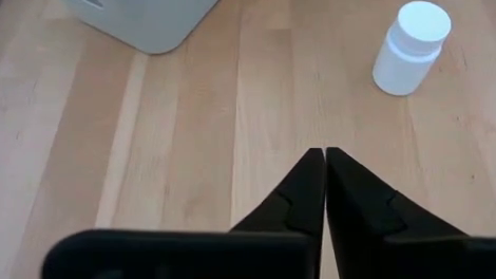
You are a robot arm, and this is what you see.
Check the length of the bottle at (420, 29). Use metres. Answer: Roughly 0.076 m.
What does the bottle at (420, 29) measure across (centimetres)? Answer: Something like 3.6 cm.
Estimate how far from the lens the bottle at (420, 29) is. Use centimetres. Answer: Estimated at 22.5 cm.
